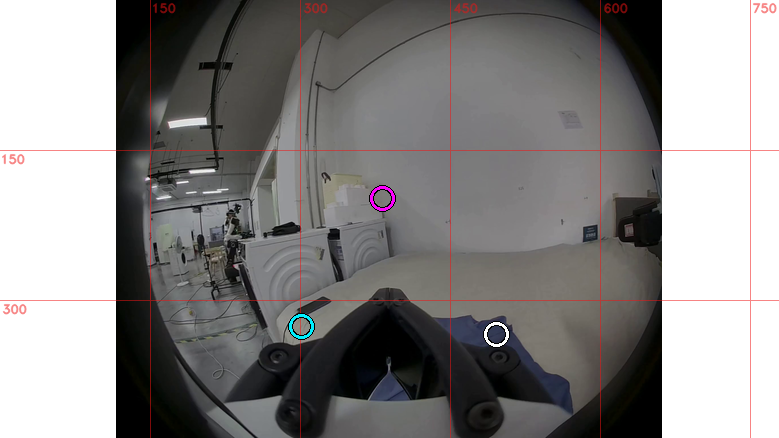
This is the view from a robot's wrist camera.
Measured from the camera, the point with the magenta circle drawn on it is 174.5 centimeters away.
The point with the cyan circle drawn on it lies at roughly 50.6 centimeters from the camera.
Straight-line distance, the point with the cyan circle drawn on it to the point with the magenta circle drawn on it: 144.0 centimeters.
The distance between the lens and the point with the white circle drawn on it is 31.4 centimeters.
